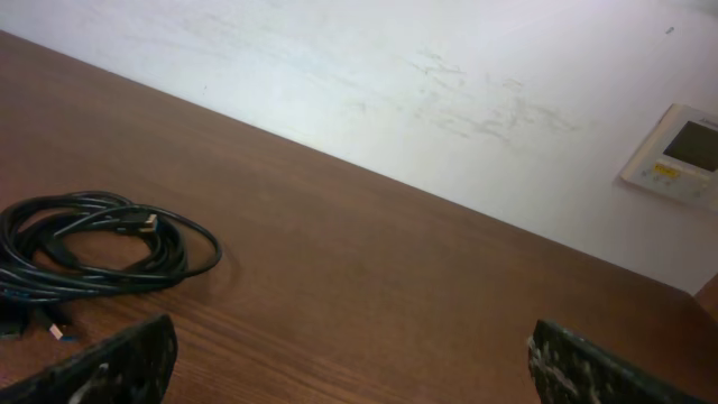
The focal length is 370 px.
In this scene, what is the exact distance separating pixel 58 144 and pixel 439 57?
1.662 ft

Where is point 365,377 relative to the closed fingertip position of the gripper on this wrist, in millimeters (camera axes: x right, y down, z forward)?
(8, 105, 192)

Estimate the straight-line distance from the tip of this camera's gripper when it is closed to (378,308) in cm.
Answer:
27.3

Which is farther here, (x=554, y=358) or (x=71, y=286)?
(x=71, y=286)

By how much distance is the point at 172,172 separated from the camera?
0.441 metres

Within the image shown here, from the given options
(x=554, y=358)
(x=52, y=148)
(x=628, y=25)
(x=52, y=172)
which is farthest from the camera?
(x=628, y=25)

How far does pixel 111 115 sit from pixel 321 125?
309 millimetres

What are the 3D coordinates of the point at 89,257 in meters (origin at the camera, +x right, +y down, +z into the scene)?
(-0.220, 0.047, 0.298)

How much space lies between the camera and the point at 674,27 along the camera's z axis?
18.68 inches

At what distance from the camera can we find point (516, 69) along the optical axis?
53.0 cm

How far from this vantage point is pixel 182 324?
0.275 meters

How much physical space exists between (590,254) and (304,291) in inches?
21.66

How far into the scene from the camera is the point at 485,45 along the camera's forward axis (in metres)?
0.525

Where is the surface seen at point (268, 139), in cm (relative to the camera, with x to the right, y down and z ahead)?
(-14.6, -10.3, 61.2)

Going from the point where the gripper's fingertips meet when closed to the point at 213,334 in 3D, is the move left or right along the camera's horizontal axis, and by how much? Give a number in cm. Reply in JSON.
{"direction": "left", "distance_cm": 10.8}

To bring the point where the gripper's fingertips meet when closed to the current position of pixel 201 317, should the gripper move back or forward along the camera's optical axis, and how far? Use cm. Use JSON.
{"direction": "forward", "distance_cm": 19.1}

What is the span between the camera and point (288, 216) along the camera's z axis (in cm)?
44.3

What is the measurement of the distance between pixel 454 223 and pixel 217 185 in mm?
353

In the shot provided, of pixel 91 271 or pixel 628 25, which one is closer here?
pixel 91 271

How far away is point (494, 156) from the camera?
23.41 inches

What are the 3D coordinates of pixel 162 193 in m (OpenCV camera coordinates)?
(-0.214, -0.008, 0.401)

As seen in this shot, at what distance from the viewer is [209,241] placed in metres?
0.360

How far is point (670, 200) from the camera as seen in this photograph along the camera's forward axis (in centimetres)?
57.3

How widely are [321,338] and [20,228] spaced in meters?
0.264

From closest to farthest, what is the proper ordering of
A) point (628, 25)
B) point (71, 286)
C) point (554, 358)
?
1. point (554, 358)
2. point (71, 286)
3. point (628, 25)

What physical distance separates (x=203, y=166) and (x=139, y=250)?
0.178 metres
